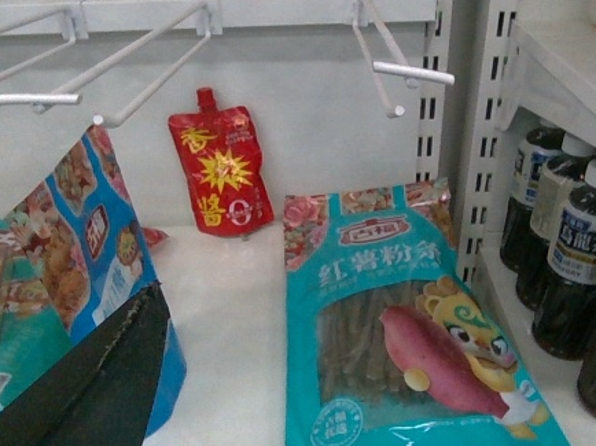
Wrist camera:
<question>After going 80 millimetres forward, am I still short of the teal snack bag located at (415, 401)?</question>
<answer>Yep.</answer>
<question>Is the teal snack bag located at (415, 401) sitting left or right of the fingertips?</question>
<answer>Right.</answer>
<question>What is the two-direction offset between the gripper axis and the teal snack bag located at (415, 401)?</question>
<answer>Right 49 millimetres, down 275 millimetres.</answer>
